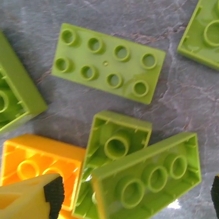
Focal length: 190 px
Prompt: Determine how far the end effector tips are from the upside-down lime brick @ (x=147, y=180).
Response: About 0.6 cm

